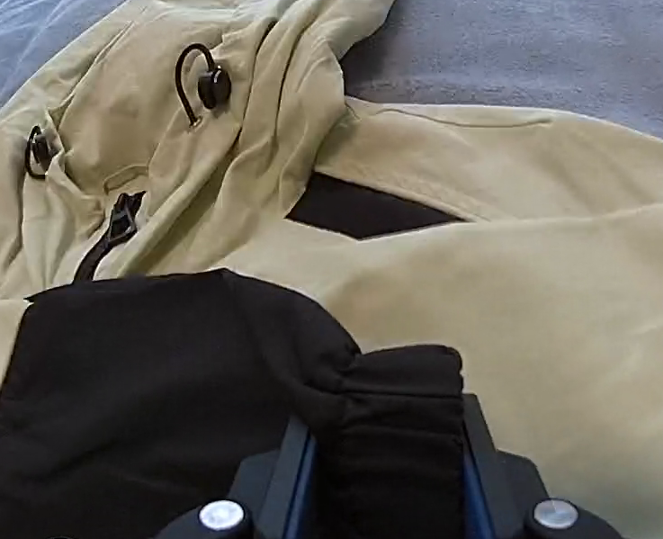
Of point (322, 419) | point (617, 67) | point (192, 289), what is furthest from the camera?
point (617, 67)

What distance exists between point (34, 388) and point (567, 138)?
0.665 ft

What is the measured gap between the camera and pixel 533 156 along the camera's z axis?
0.588ft

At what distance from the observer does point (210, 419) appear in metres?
0.132

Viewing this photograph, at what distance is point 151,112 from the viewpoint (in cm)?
24.1

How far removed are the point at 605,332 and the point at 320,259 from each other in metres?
0.092

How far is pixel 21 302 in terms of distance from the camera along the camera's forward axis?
0.201m

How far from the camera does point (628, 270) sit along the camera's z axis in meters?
0.144

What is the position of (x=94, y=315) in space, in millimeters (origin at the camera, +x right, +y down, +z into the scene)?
(-81, 16, 174)

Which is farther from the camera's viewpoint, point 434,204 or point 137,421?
point 434,204

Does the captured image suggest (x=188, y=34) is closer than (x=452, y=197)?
No

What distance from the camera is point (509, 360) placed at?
0.143 m

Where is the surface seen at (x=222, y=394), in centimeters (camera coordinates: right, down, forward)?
(-2.8, 3.1, 13.4)

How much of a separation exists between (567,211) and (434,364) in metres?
0.082

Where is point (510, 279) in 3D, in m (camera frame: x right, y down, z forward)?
(0.052, 0.003, 0.153)

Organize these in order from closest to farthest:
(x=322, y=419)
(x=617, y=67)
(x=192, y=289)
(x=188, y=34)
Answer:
(x=322, y=419), (x=192, y=289), (x=617, y=67), (x=188, y=34)

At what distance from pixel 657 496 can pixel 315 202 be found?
0.154 metres

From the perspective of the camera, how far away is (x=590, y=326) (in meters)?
0.138

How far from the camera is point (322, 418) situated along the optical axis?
111mm

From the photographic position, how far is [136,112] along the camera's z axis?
24.5 centimetres

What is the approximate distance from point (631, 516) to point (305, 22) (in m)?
0.212

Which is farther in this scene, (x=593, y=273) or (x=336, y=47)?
(x=336, y=47)

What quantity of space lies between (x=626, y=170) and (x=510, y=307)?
6.6cm
